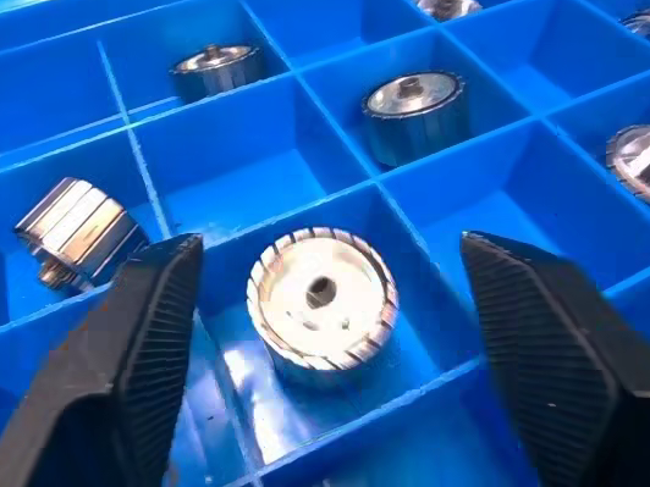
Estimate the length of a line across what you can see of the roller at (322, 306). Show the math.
True span ≈ 3.6 cm
Edges: (261, 337), (390, 273)
Span in the image = √((390 − 261)² + (337 − 273)²) = 144 px
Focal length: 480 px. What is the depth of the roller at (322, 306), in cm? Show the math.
Distance = focal length × true span / span in the image = 480 × 3.6 / 144 = 12.0 cm
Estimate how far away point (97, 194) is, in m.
0.139
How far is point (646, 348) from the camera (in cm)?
6.4
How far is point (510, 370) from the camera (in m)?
0.080
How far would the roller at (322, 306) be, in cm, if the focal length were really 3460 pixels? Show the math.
Distance = focal length × true span / span in the image = 3460 × 3.6 / 144 = 86.5 cm
